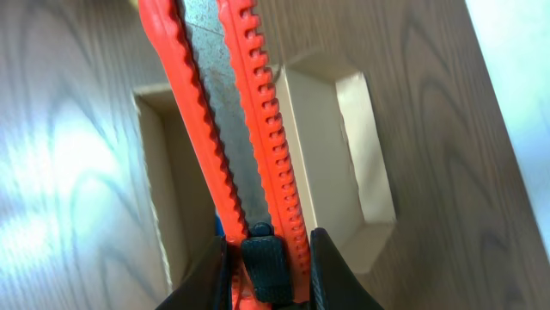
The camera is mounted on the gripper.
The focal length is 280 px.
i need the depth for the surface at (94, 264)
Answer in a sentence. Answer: The z-distance from the camera to the surface at (94, 264) is 0.319m.
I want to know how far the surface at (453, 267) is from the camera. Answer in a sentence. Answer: The surface at (453, 267) lies at roughly 0.394m from the camera.
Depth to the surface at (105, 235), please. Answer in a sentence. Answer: The camera is separated from the surface at (105, 235) by 0.322m.
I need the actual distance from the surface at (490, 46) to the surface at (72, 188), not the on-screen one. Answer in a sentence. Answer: The surface at (490, 46) and the surface at (72, 188) sit about 0.581m from each other.
